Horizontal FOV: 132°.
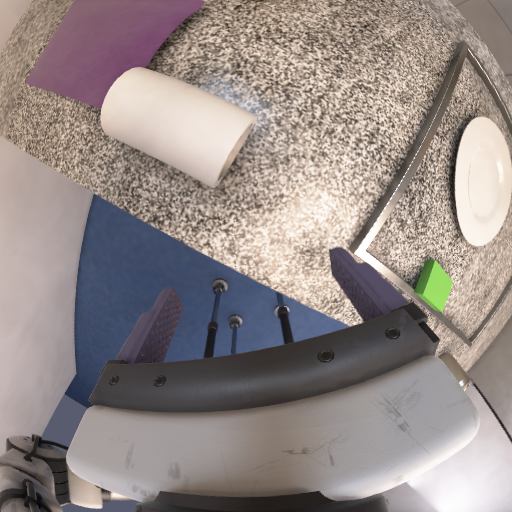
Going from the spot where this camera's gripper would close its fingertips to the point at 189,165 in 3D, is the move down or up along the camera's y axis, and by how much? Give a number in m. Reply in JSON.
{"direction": "up", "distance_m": 0.093}

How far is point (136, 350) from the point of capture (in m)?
0.093

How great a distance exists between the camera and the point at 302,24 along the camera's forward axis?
0.161 m

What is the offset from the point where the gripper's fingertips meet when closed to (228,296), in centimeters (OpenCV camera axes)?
(-16.8, 23.4, 120.9)

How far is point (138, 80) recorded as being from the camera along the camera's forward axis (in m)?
0.130

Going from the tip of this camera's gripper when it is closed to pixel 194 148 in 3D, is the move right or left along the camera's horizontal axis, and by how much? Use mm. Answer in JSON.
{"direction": "left", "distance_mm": 45}

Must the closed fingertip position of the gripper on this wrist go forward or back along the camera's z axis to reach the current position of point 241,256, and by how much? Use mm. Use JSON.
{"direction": "forward", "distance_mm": 124}

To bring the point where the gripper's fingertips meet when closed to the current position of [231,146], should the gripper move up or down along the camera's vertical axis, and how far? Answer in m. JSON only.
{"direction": "up", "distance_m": 0.101}

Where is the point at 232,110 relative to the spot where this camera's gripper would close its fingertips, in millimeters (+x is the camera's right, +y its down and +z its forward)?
(-16, -136, 2)

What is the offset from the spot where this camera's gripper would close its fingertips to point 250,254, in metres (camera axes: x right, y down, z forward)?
(-0.004, -0.019, 0.123)

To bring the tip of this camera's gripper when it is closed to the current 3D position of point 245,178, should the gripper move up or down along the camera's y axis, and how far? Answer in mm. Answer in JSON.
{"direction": "up", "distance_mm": 104}

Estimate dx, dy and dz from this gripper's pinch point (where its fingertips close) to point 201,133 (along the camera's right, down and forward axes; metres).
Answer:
(-0.039, -0.111, -0.002)

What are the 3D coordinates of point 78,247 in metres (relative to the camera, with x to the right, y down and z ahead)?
(-1.179, -0.056, 1.152)

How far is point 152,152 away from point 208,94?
7.1 cm

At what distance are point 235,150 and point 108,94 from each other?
0.144 m

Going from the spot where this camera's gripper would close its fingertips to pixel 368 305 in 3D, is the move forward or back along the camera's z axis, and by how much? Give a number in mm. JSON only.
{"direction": "back", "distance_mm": 60}

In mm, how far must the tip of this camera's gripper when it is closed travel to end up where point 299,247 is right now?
138

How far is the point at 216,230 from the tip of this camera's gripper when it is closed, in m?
0.128

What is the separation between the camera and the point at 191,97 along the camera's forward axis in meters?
0.143

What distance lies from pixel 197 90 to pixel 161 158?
69 mm
